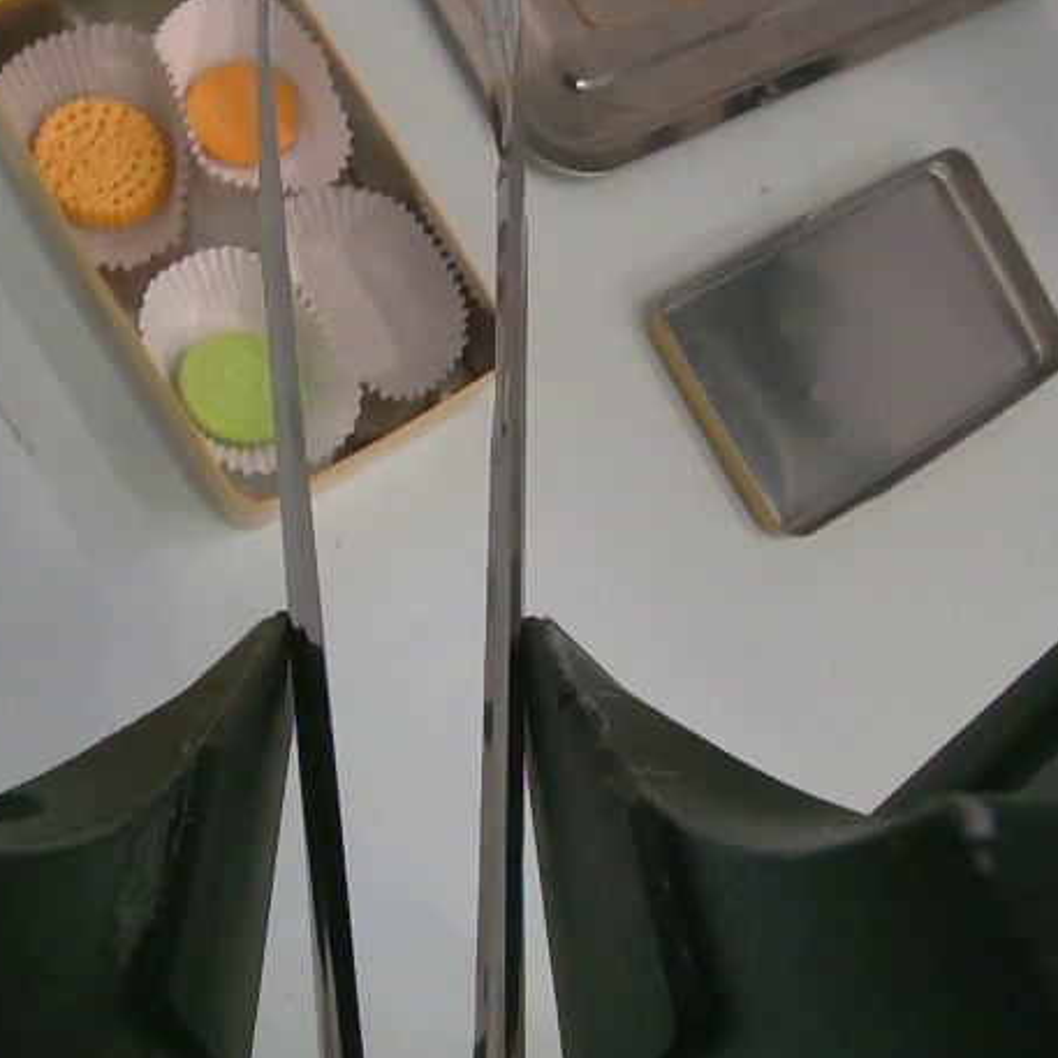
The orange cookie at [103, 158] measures 45mm across.
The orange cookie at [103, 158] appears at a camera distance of 326mm.
